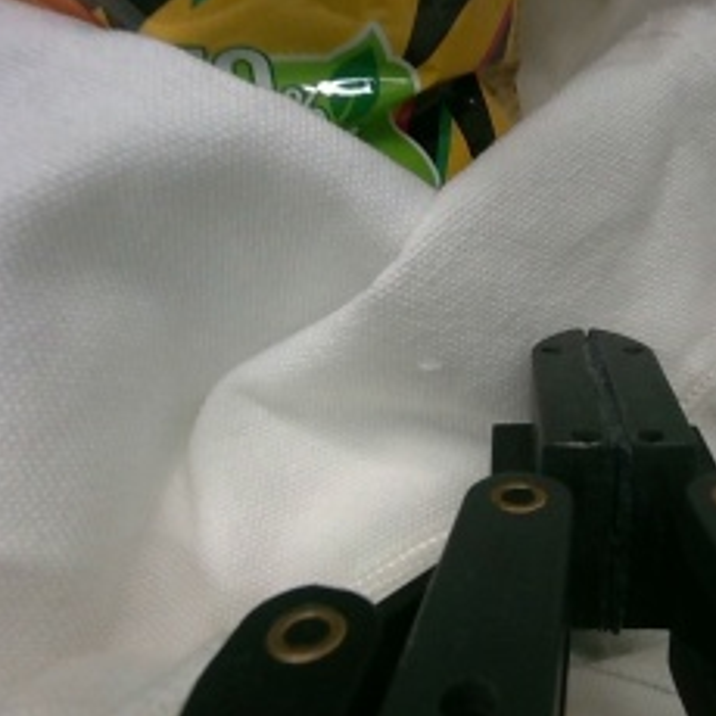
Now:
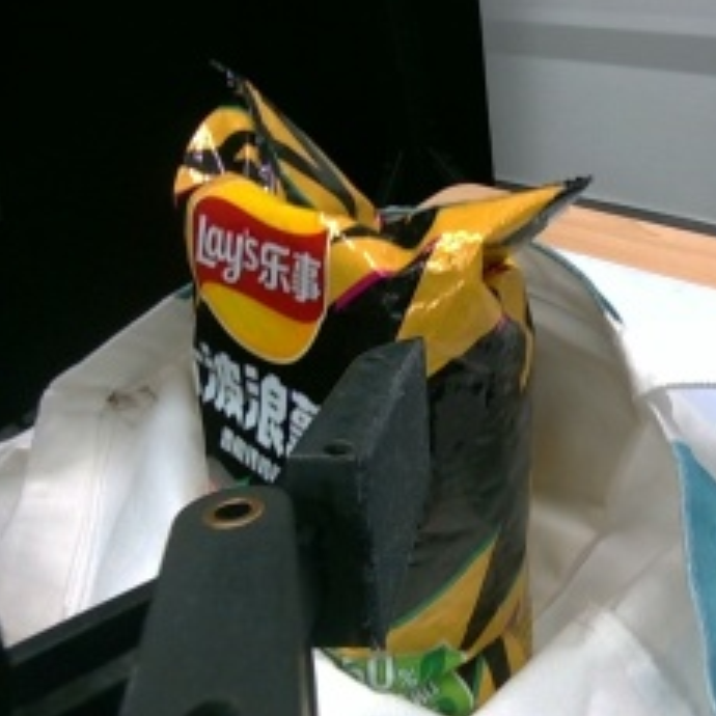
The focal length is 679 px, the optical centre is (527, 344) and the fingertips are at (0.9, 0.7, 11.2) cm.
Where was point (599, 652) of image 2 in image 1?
[689, 74]
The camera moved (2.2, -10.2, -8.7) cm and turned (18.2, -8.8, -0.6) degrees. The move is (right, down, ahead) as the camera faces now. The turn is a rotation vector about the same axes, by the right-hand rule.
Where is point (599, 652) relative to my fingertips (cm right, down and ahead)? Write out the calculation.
Same point in image 1: (689, 74)
Lens distortion: small
Without the rotation = (689, 74) rotated by (-18.2, 8.8, 0.6) degrees = (791, 298)
Disparity in y = 298 − 652 = -354 px
Pixels from centre = 298 − 344 = -46 px
Depth = (focal length × move down − pixels from centre × move ahead) / disparity = (679 × (-10.2) − (-46) × (-8.7)) / (-354) = (-6925.8 − 400.2) / (-354) = -7326 / (-354) = 20.7 cm
Right of the camera = (x − centre x) × depth / focal length = (599 − 527) × 20.7 / 679 = 2.2 cm
Down from the camera = (y − centre y) × depth / focal length = (652 − 344) × 20.7 / 679 = 9.4 cm
From the fingertips = (right, down, depth) − fingertips = (2.2, 9.4, 20.7) − (0.9, 0.7, 11.2) = (1.3, 8.7, 9.5) cm
Between the fingers? no
